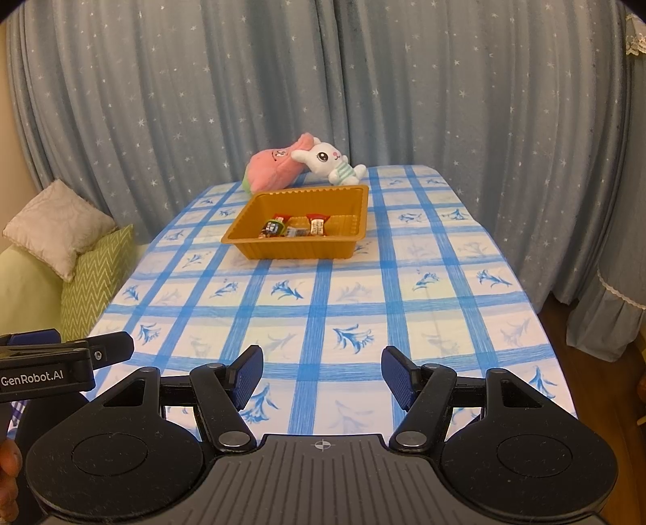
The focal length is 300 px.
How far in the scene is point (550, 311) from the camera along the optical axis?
127.7 centimetres

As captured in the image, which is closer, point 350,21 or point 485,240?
point 485,240

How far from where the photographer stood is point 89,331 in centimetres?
86.8

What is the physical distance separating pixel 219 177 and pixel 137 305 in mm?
692

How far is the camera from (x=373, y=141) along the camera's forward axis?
930mm

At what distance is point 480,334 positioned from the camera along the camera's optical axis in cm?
38.0

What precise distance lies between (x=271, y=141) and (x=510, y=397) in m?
1.117

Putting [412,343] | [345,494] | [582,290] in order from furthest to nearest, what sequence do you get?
[582,290], [412,343], [345,494]

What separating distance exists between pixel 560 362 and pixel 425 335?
1.209 metres

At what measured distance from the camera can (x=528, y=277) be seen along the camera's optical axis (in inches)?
47.51

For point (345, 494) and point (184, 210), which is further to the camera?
point (184, 210)

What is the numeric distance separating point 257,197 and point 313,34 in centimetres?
56.5

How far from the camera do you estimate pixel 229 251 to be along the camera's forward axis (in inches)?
25.41

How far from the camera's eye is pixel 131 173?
108.7 centimetres

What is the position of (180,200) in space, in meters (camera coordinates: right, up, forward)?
(-0.602, 0.331, 1.147)

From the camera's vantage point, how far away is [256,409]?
1.115 feet

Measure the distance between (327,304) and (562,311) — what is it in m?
1.526

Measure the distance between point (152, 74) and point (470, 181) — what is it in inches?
49.40

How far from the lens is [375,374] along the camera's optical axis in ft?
1.186

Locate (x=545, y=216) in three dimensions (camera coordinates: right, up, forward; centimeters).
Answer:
(94.6, 26.8, 100.9)

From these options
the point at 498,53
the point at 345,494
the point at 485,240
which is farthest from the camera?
the point at 498,53

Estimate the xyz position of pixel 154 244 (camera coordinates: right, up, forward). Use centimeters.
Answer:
(-45.5, 9.4, 72.7)
